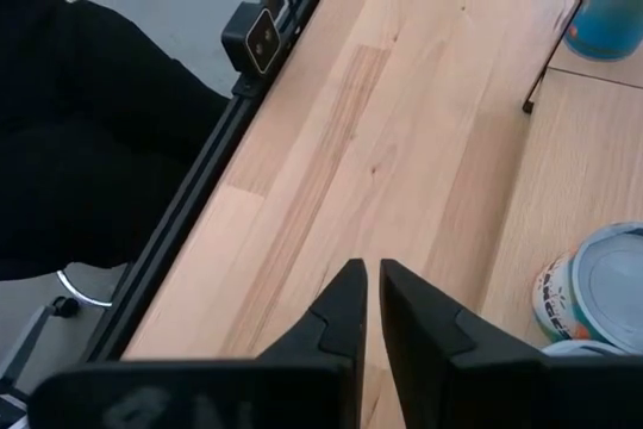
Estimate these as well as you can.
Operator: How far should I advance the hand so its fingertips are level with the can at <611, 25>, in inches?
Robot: 9.7 in
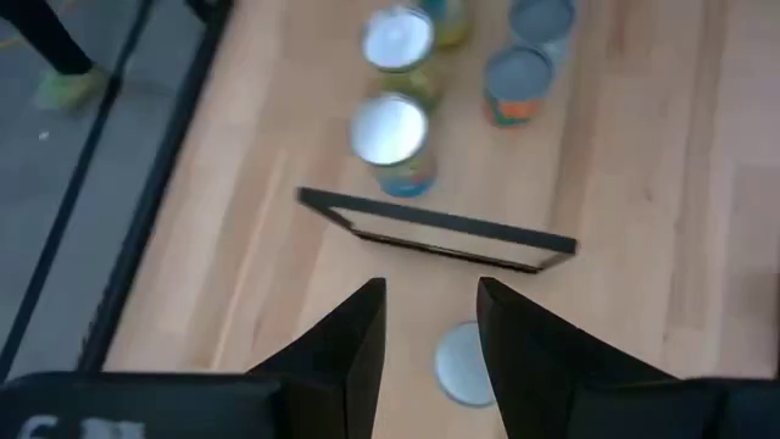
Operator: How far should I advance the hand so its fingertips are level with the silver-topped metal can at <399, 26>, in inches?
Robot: 11.5 in
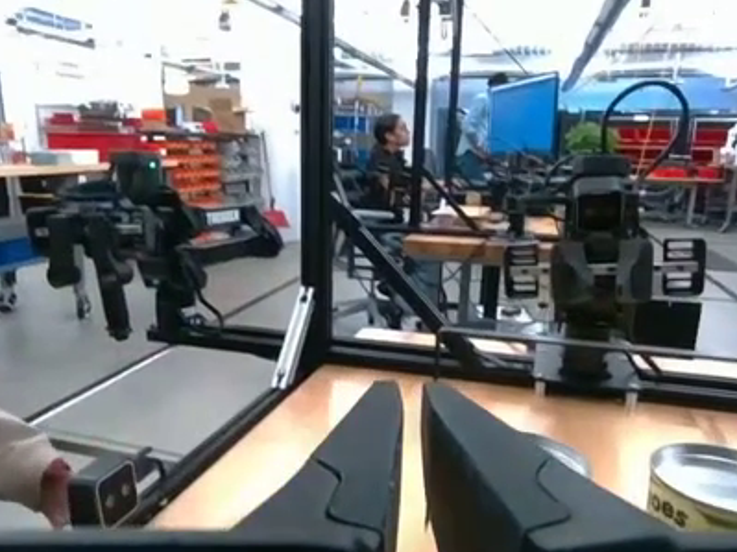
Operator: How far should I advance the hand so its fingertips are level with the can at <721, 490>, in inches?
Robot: 5.4 in
